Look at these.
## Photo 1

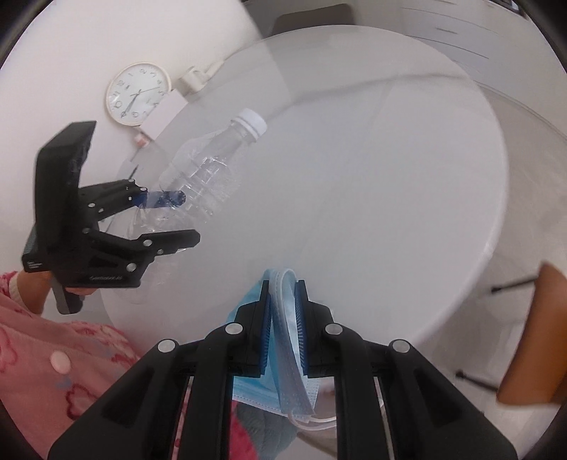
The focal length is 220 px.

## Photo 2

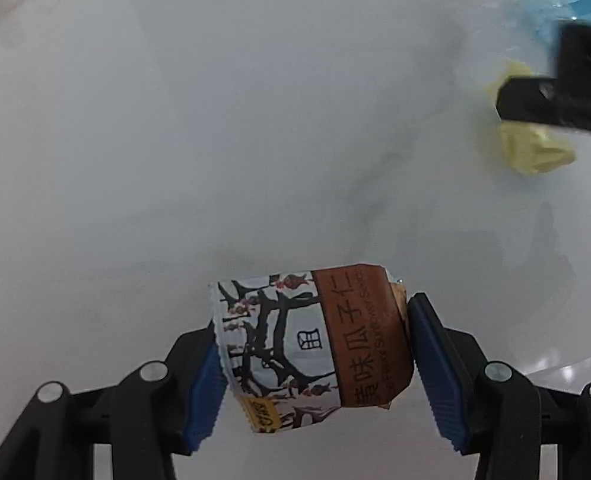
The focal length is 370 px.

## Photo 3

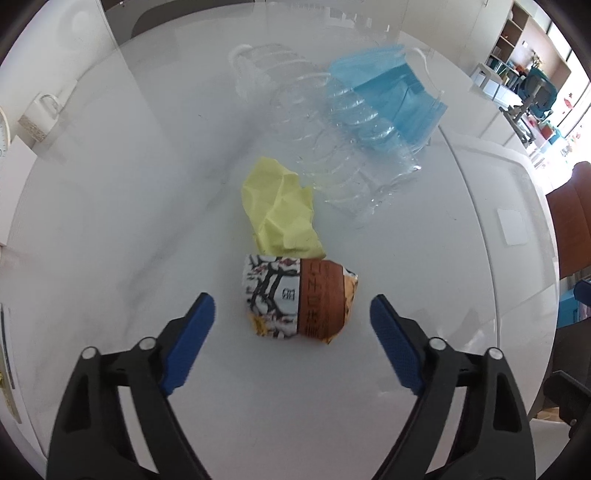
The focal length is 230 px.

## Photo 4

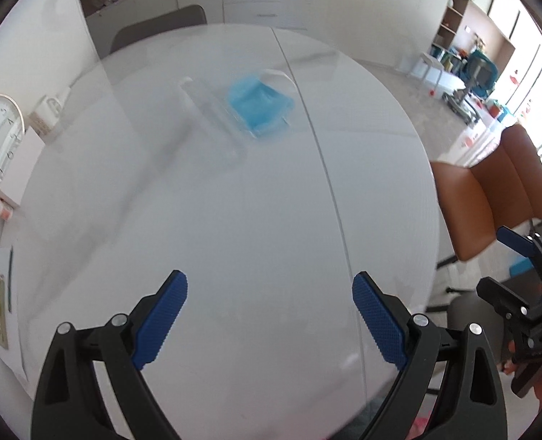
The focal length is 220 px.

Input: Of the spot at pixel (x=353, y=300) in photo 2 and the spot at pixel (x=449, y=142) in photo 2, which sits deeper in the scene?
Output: the spot at pixel (x=449, y=142) in photo 2
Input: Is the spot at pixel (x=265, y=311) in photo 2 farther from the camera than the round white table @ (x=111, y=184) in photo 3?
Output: no
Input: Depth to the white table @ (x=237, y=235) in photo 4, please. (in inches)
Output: ~10.3 inches
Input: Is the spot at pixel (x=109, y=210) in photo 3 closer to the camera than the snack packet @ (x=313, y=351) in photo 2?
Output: no
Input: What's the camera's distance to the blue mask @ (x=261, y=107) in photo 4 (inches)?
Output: ~11.9 inches
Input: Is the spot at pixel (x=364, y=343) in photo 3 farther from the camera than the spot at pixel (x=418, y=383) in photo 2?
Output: no
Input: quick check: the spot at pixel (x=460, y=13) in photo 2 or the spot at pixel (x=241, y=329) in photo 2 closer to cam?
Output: the spot at pixel (x=241, y=329) in photo 2
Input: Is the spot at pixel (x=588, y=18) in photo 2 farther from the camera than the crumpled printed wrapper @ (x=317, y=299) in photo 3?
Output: yes
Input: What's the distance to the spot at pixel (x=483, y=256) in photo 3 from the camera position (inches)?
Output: ~5.7 inches
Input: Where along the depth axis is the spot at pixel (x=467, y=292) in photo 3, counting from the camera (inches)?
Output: ~5.3 inches
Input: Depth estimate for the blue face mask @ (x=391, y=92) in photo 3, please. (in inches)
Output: ~5.5 inches
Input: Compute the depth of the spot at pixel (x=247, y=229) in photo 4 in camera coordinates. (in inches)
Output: ~10.4 inches
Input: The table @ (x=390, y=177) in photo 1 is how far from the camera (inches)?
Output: ~10.4 inches
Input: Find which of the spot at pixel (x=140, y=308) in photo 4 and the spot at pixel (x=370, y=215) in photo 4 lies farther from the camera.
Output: the spot at pixel (x=370, y=215) in photo 4
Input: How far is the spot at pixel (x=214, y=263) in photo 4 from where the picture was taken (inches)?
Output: ~9.7 inches
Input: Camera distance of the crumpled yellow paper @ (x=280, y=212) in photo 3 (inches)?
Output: ~5.1 inches
